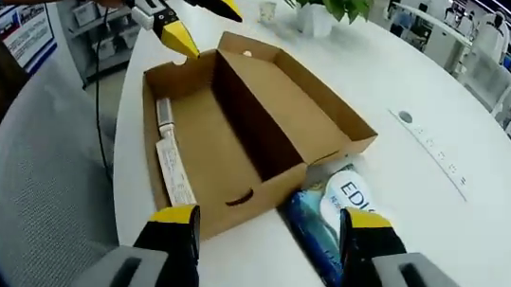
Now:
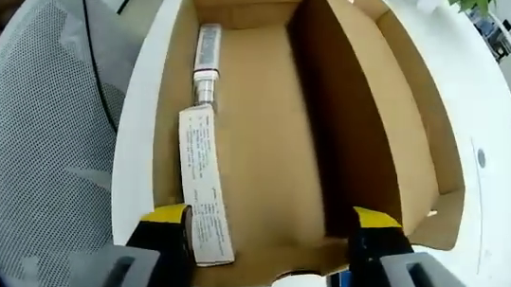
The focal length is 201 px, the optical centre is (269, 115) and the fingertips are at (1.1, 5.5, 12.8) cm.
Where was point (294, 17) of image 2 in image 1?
[213, 78]
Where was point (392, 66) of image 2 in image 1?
[289, 87]
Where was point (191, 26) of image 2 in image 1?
[151, 100]
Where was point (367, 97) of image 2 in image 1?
[266, 115]
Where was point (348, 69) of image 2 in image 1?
[251, 101]
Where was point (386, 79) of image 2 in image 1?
[283, 98]
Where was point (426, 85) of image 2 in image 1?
[319, 89]
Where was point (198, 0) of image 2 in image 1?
[151, 82]
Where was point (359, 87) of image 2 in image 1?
[260, 110]
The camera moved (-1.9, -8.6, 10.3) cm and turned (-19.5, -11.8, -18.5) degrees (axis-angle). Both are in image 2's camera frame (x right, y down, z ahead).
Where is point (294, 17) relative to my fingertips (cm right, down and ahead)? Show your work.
Match in image 1: (213, 78)
Lens distortion: too large to triangulate
Estimated depth ~ 26.1 cm
Right of the camera ~ 3.6 cm
Down from the camera ~ -14.1 cm
Offset = (right, down, depth) - fingertips = (3.6, -14.1, 26.1) - (1.1, 5.5, 12.8) = (2.5, -19.6, 13.3) cm
Would the fingertips close on that exact spot? no
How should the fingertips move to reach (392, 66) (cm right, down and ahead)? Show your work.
Match in image 1: (289, 87)
Lens distortion: too large to triangulate
Estimated depth ~ 21.4 cm
Right of the camera ~ 15.5 cm
Down from the camera ~ -6.2 cm
Offset = (right, down, depth) - fingertips = (15.5, -6.2, 21.4) - (1.1, 5.5, 12.8) = (14.4, -11.7, 8.6) cm
Would the fingertips close on that exact spot? no
